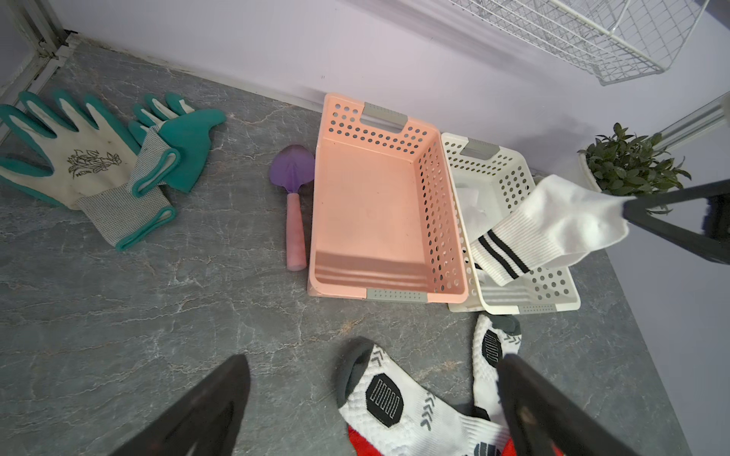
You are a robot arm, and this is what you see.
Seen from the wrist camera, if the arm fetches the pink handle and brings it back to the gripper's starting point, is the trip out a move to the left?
Yes.
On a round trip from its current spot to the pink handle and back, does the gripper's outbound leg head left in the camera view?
Yes.
